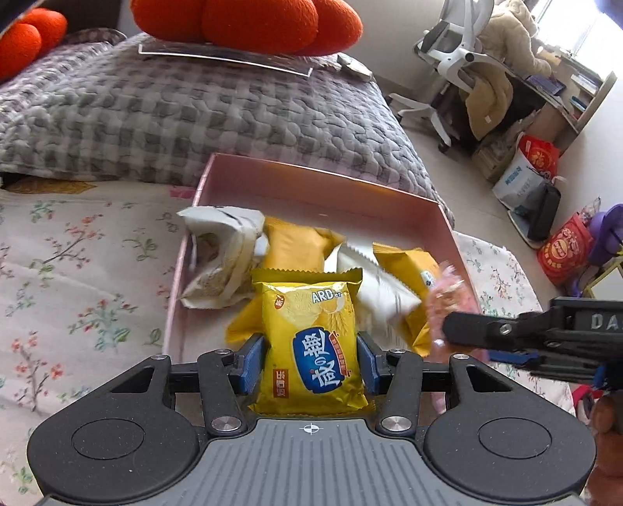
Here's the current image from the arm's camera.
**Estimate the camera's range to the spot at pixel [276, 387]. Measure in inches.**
I'd estimate 4.7 inches.

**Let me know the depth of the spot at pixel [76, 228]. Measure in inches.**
I'd estimate 7.5 inches.

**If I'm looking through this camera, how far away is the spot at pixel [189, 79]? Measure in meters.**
Somewhere near 0.249 meters.

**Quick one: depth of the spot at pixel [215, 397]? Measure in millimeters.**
Around 71 millimeters.

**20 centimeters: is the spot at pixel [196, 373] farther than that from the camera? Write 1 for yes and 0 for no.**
0

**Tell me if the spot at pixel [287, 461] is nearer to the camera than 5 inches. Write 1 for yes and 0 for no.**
1

